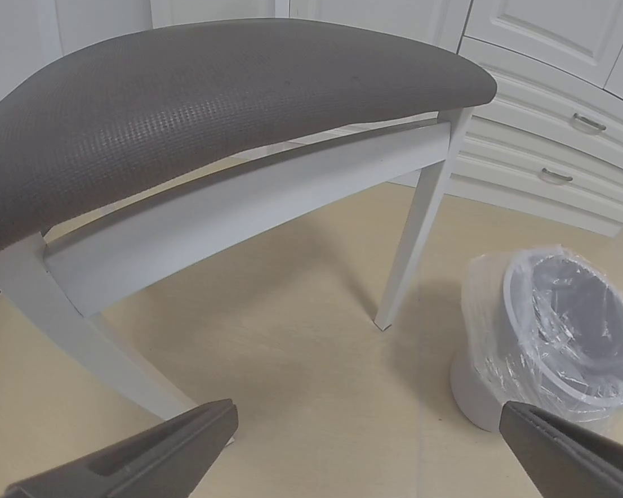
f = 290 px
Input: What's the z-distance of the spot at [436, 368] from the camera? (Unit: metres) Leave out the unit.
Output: 0.456
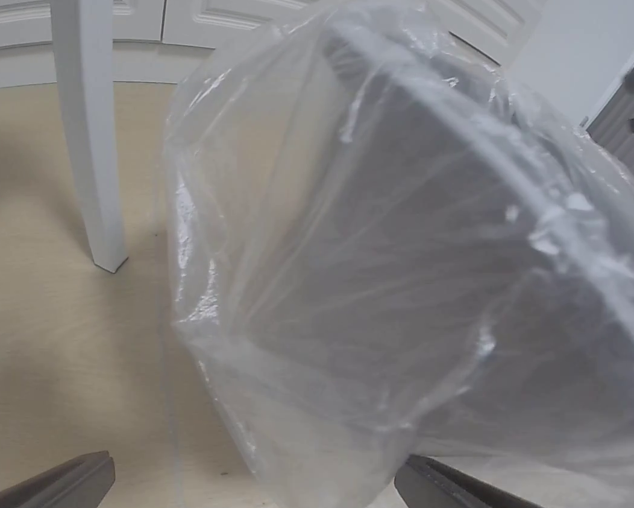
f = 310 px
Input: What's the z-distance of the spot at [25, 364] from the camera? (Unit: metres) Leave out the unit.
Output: 0.166
